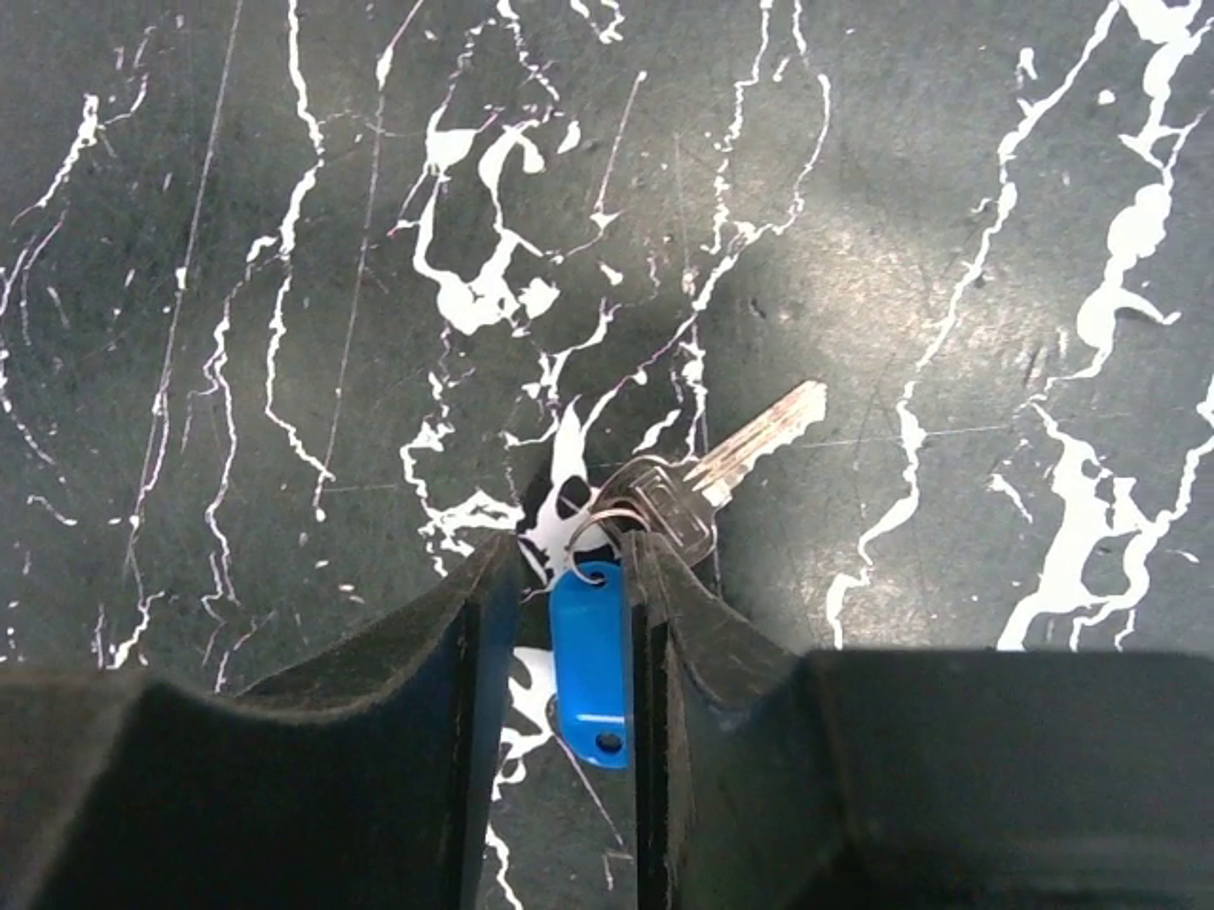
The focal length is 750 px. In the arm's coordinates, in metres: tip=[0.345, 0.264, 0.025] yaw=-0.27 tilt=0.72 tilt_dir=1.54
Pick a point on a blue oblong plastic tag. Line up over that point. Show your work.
Blue oblong plastic tag: at (583, 611)
Where the gripper would land: (577, 533)
Offset right in the picture ≈ 0.003 m
Offset up in the picture ≈ -0.015 m
Picture right, in the arm's axes = (cos(yaw), sin(yaw)) = (cos(-0.27), sin(-0.27)) = (0.964, -0.267)
Picture up, in the arm's axes = (-sin(yaw), cos(yaw)) = (0.267, 0.964)
Move = offset right × picture right + offset up × picture up = 0.003 × (0.964, -0.267) + (-0.015) × (0.267, 0.964) = (-0.001, -0.015) m
Target = tip + move = (0.345, 0.264) + (-0.001, -0.015) = (0.344, 0.249) m
Length of the move = √((-0.001)² + (-0.015)²) = 0.015 m
Lined up before moving (within 0.02 m)? 0.015 < 0.02, so yes
